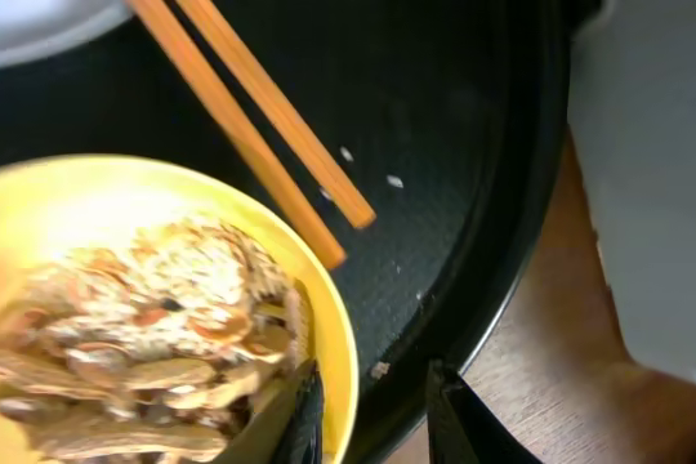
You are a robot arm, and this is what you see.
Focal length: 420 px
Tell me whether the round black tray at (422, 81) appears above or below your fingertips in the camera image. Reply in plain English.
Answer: In the camera image, the round black tray at (422, 81) is above the fingertips.
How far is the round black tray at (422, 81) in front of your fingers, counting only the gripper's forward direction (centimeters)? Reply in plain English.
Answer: 10.8cm more.
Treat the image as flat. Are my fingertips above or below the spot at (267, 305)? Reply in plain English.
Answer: In the image, the fingertips are below the spot at (267, 305).
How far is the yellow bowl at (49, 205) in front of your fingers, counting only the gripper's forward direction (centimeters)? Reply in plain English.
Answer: 3.1cm more.
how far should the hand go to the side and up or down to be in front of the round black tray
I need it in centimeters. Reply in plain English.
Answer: Shift it 1.8cm right and 5.3cm up.
